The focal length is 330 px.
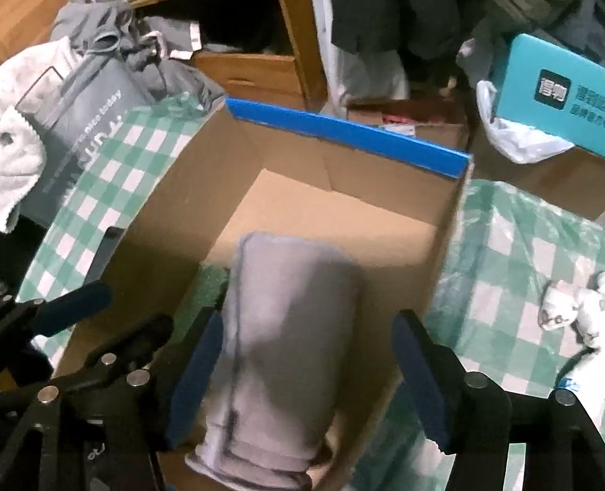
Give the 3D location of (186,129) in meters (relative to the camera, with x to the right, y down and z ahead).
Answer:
(-0.169, -0.166, 0.431)

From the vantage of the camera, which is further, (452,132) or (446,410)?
(452,132)

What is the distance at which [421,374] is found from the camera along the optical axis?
0.081 meters

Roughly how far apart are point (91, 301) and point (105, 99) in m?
0.482

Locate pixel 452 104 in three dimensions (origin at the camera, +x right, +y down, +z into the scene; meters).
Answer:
(0.333, -0.311, 0.624)

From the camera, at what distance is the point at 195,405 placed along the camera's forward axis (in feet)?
0.266

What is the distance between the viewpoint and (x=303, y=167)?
0.323 meters

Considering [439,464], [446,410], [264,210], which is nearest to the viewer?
[446,410]

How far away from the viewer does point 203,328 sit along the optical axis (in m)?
0.101

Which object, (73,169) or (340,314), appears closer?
(340,314)

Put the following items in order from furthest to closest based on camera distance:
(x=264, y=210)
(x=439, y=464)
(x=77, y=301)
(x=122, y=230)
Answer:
(x=122, y=230) > (x=264, y=210) > (x=439, y=464) > (x=77, y=301)

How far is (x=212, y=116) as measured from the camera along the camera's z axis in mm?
276

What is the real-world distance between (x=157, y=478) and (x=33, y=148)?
20.17 inches

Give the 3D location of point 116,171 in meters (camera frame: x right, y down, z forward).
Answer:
(-0.289, -0.112, 0.441)

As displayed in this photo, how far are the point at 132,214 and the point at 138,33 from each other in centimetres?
65.7

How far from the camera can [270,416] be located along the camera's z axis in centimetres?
18.5

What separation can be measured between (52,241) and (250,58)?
63.5 cm

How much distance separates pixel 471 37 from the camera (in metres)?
0.416

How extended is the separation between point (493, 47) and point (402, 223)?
11.88 inches

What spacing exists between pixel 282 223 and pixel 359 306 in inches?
4.68

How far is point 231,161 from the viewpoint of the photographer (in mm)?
323

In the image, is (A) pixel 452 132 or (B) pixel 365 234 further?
(A) pixel 452 132

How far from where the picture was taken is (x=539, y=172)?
456mm
